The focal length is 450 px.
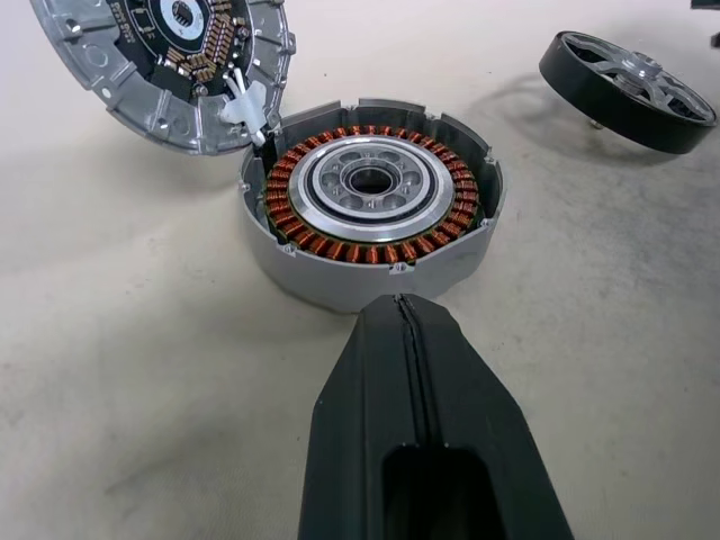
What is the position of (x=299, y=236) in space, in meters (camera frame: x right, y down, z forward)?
(-0.019, -0.011, 0.136)

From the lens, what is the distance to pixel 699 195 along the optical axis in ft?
0.583

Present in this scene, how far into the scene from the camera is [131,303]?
0.145m

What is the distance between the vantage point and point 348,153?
160 millimetres

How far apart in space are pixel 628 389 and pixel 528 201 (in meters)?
0.080

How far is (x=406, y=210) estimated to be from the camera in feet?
0.462

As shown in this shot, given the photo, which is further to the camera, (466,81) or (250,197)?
(466,81)

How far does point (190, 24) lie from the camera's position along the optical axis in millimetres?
142

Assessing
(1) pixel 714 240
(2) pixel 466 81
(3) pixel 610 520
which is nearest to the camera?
(3) pixel 610 520

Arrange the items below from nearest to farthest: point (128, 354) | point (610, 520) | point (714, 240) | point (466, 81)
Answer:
point (610, 520), point (128, 354), point (714, 240), point (466, 81)

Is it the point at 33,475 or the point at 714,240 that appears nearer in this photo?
the point at 33,475

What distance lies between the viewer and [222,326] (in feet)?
0.455

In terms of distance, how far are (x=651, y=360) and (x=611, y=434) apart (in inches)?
1.15

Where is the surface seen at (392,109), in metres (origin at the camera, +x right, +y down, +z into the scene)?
(0.012, -0.064, 0.174)

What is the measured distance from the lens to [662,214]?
170mm

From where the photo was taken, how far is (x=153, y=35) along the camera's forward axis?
0.132 meters

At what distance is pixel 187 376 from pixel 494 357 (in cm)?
9.0

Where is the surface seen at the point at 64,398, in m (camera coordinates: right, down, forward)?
(-0.083, 0.036, 0.123)

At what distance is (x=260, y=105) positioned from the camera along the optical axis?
0.157 m

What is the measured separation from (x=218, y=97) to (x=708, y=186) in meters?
0.196

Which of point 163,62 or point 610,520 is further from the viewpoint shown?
point 163,62

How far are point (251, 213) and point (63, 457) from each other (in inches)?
3.37

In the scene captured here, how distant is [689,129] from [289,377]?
184 mm
